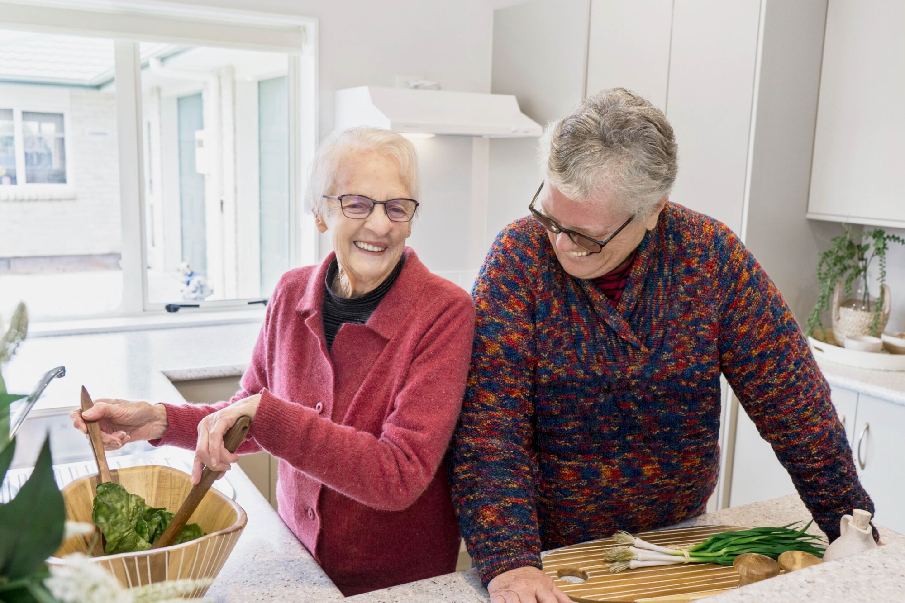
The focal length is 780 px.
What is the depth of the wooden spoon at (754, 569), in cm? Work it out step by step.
Edge pixels: (737, 571), (776, 560)
True size across the view ~ 5.0 cm
Size in the image = sqrt((776 - 737)**2 + (571 - 560)**2) = 41 px
Depth = focal length * true size / size in the image = 780 * 5.0 / 41 = 95.1 cm
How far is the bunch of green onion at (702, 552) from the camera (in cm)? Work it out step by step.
Edge pixels: (604, 552), (822, 539)
True size across the view ~ 30.0 cm
Size in the image = sqrt((822 - 604)**2 + (552 - 539)**2) = 218 px
Depth = focal length * true size / size in the image = 780 * 30.0 / 218 = 107.3 cm
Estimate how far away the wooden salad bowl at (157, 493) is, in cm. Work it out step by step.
Edge pixels: (66, 515), (246, 515)
True size across the view ~ 20.4 cm
Size in the image = 246 - 66 = 180 px
Depth = focal length * true size / size in the image = 780 * 20.4 / 180 = 88.4 cm
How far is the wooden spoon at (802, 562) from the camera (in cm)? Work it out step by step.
Edge pixels: (781, 568), (820, 558)
True size across the view ~ 5.2 cm
Size in the image = sqrt((820 - 781)**2 + (568 - 558)**2) = 40 px
Depth = focal length * true size / size in the image = 780 * 5.2 / 40 = 101.4 cm
